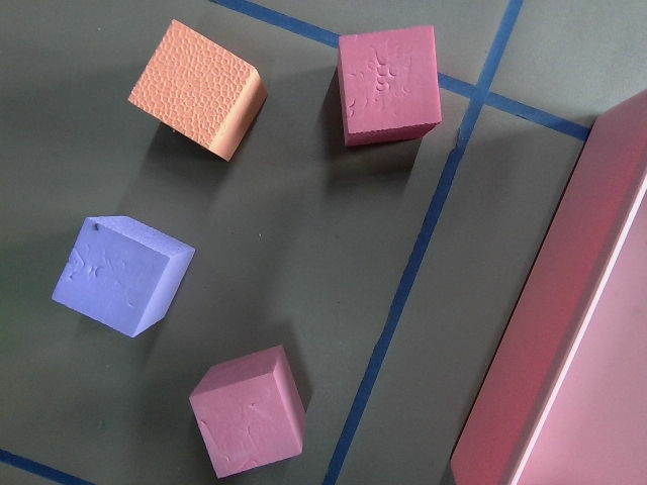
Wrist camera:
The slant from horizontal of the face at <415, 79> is 1°.
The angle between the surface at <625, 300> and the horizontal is 1°.
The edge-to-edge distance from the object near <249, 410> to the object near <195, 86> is 143 millimetres.
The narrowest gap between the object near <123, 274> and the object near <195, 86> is 68 millimetres.
